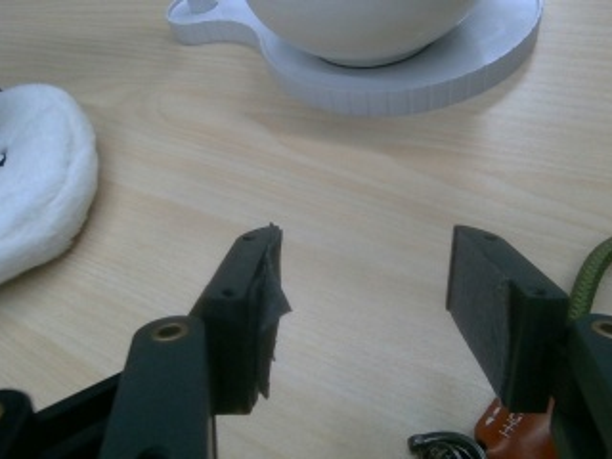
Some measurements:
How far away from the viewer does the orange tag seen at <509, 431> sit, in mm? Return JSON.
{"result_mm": 114}
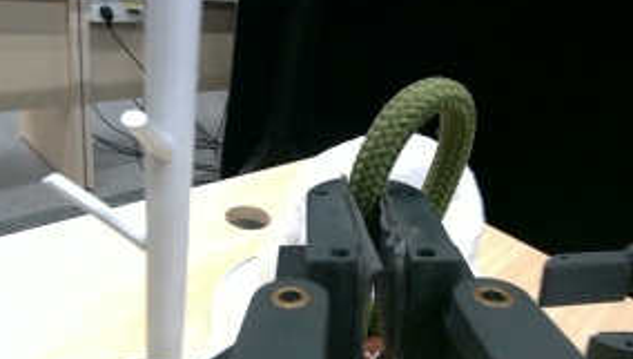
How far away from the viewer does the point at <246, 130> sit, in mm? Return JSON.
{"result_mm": 1476}
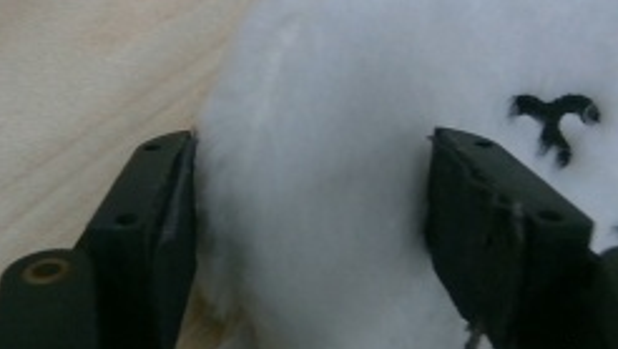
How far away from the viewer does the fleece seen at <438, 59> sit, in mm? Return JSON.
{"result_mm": 93}
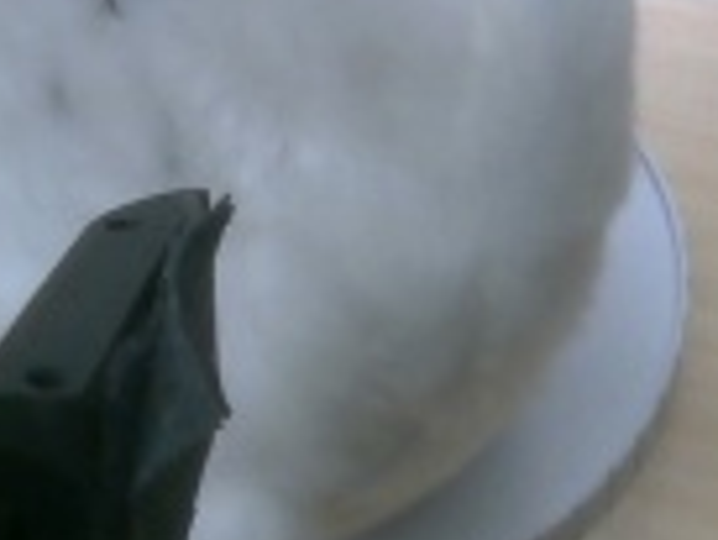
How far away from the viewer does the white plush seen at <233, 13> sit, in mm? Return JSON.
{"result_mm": 137}
